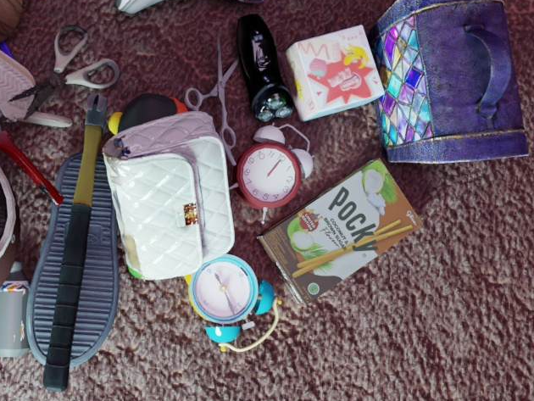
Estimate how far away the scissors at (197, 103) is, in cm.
97.8
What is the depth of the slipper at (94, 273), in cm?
93.2
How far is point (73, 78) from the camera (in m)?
0.949
